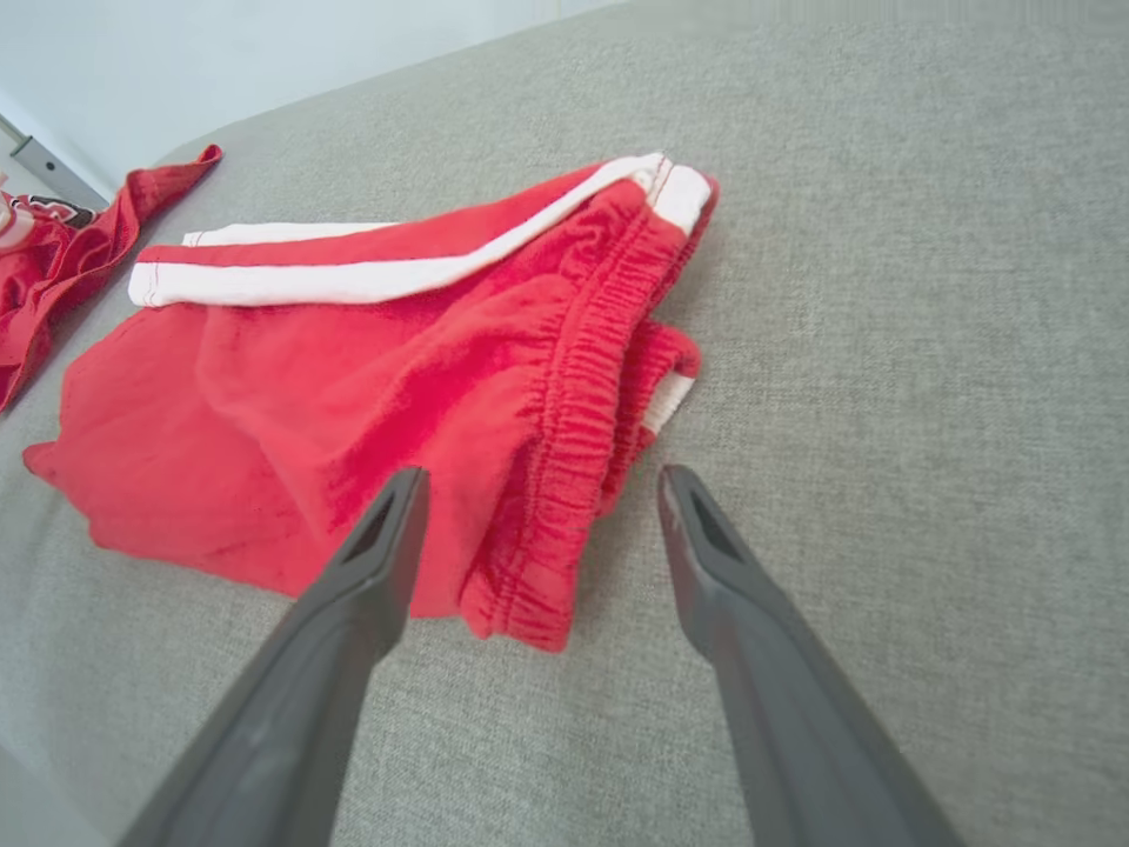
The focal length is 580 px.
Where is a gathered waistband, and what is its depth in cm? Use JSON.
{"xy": [561, 413], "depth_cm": 12.9}
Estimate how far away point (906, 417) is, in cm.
13.4
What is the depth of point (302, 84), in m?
0.639
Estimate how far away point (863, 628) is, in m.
0.119
